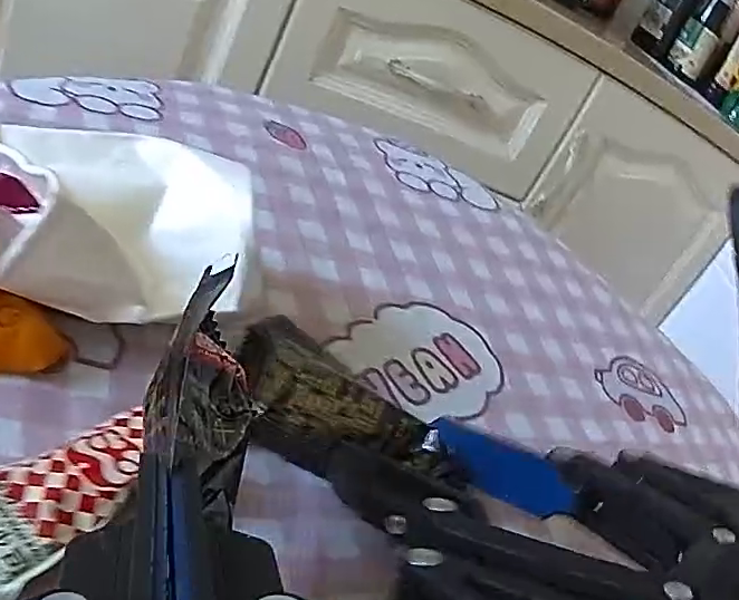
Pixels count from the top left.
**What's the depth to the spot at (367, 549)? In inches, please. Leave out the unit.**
7.6

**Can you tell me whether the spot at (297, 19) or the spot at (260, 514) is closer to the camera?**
spot at (260, 514)

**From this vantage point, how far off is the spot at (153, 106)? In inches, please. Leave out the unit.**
12.4

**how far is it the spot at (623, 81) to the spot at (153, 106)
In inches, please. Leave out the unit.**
28.4

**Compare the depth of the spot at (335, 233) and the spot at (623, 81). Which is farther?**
spot at (623, 81)

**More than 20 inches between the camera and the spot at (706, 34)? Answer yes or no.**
Yes.

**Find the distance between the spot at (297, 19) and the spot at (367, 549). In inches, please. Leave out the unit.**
26.2

